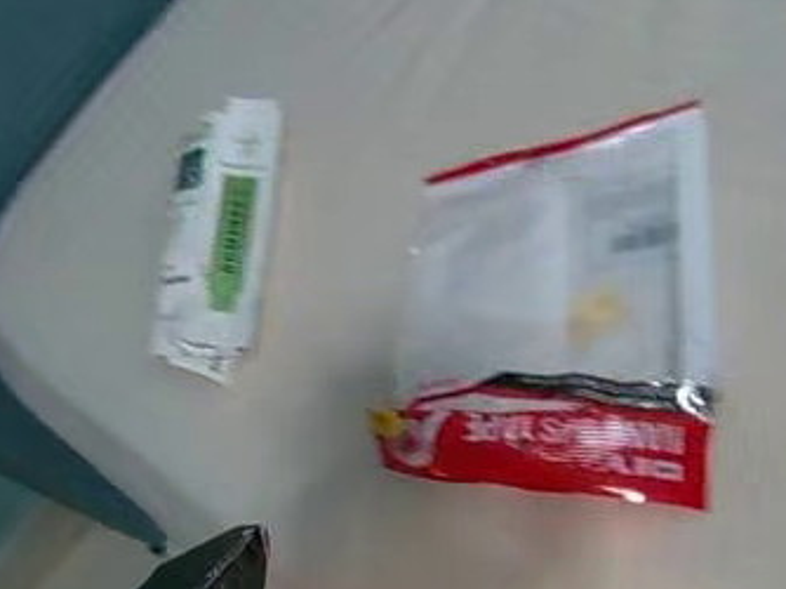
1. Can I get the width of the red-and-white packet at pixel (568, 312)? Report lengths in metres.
0.130 m
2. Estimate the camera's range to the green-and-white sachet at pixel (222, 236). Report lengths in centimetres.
44.5 cm
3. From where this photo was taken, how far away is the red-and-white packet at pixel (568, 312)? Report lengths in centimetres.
38.8 cm
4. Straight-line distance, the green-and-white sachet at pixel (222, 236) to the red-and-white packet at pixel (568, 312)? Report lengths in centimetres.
17.1 cm
